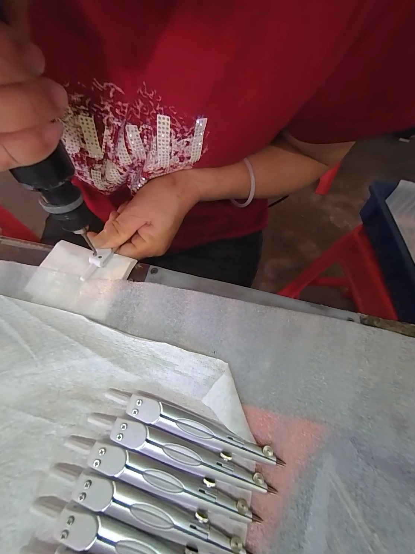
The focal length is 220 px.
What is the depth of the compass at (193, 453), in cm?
14.5
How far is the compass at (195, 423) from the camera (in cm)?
15.2
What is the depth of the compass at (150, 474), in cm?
13.9
